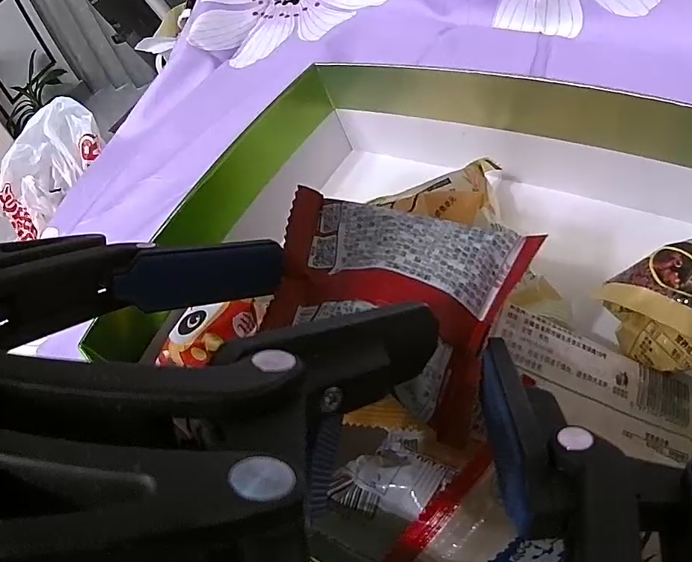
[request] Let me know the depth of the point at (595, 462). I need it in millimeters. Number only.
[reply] 65
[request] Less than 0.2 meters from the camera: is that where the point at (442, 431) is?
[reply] yes
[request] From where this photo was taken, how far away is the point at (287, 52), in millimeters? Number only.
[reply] 411
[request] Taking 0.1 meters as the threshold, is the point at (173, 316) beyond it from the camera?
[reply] yes
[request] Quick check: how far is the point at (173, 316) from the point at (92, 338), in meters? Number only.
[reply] 0.045
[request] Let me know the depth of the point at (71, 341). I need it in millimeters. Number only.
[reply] 291
